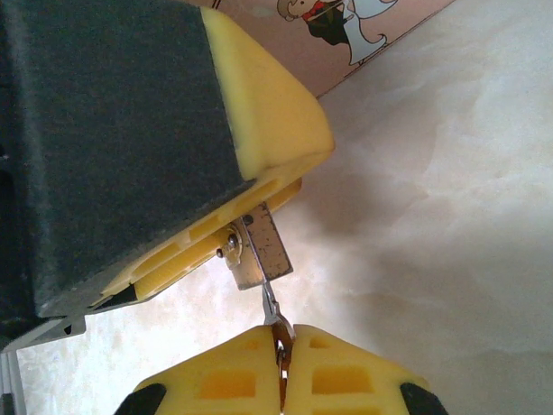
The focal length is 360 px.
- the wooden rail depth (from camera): Can't see any wooden rail.
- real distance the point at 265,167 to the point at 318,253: 6.6 centimeters.
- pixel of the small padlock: 262,248
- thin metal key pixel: 272,310
